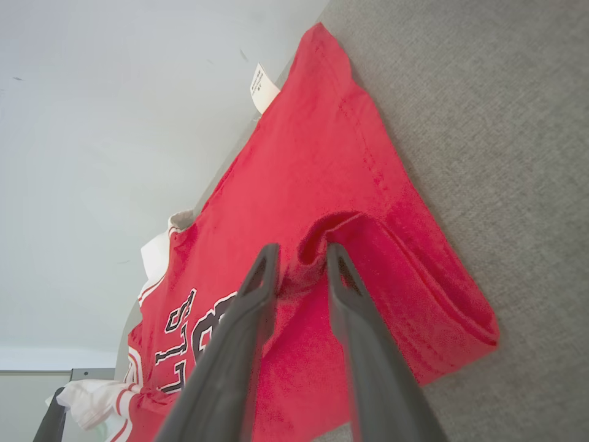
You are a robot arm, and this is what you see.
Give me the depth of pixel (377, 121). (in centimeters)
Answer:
approximately 15.6 cm
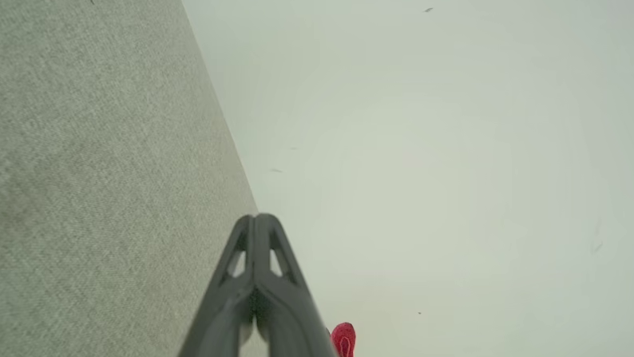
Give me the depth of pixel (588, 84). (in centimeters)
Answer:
approximately 48.4 cm
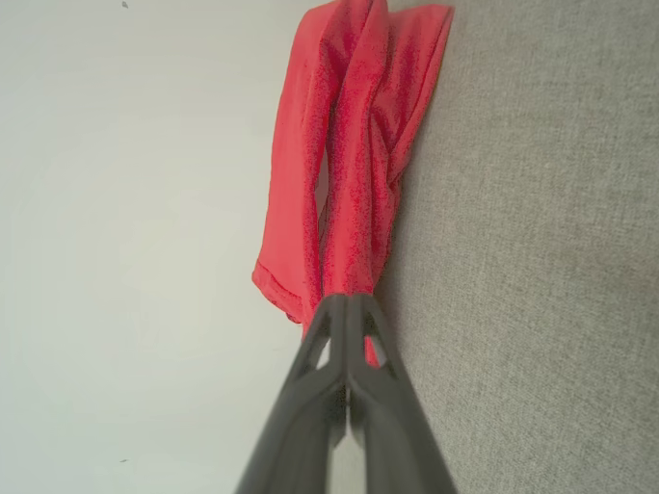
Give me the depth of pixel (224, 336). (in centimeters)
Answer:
approximately 59.0 cm
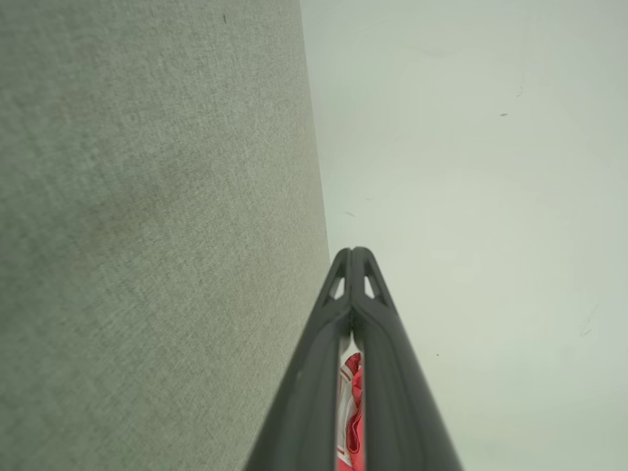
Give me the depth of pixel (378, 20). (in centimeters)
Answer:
approximately 40.4 cm
